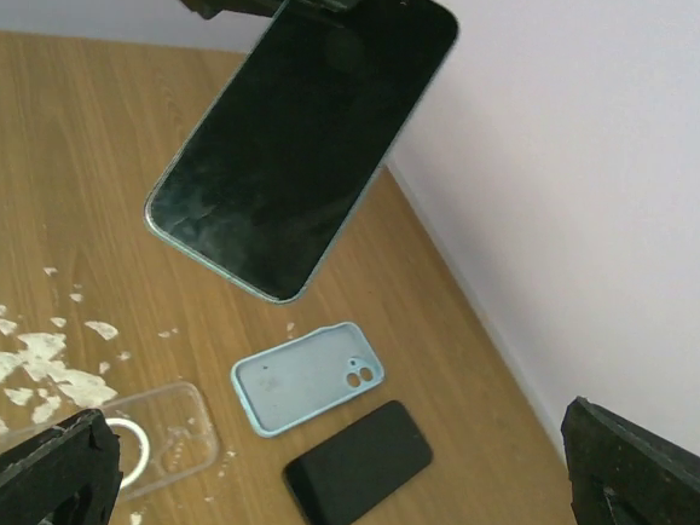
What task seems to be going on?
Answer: Phones seem to be being handled and possibly matched with their cases.
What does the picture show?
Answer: A phone is held above a wooden surface where a light blue phone case, a clear case with a white ring, another dark phone and scattered pale flakes lie beside a plain wall.
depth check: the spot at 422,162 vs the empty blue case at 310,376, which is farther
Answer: spot at 422,162
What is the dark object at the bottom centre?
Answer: It looks like a black phone lying flat on the wooden surface.
